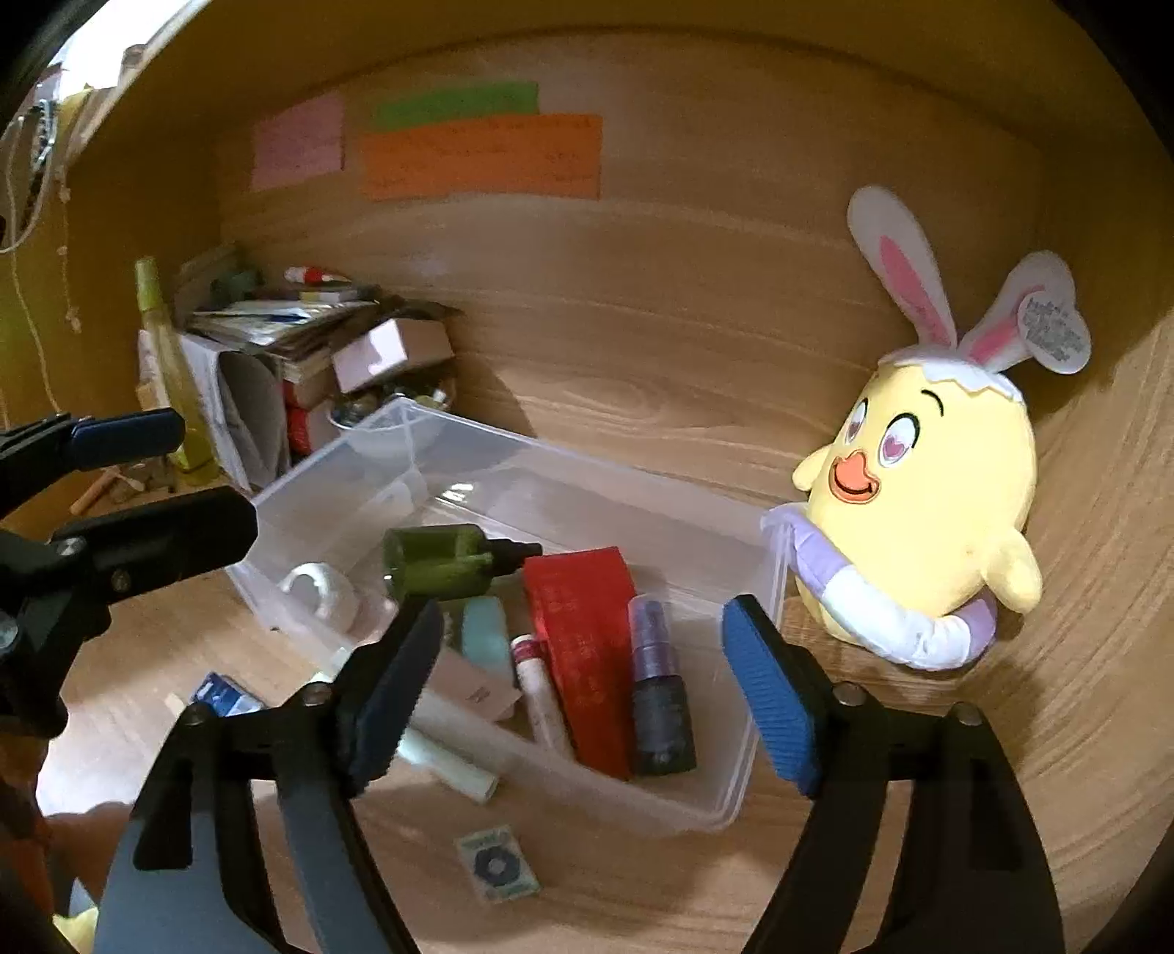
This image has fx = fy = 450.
For a robot that picked up the yellow bunny-eared plush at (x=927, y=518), which way would it carry it to reach the white tape roll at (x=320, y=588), left or right in the frame?
Answer:
left
which way does the green bottle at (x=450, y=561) need to move to get to the yellow bunny-eared plush? left or right?
Answer:
right
how far and which way, in camera directions (left/right, up/down, forward/back), is the white tape roll at (x=320, y=588) from the red box at (x=580, y=594)? Answer in mm. Count left and up and forward as positive.
Answer:
133, 5, -34
Would the green bottle turn out narrow enough for fingers spreading to 20 millimetres? Write 1 for yes and 0 for no.
Answer:
0
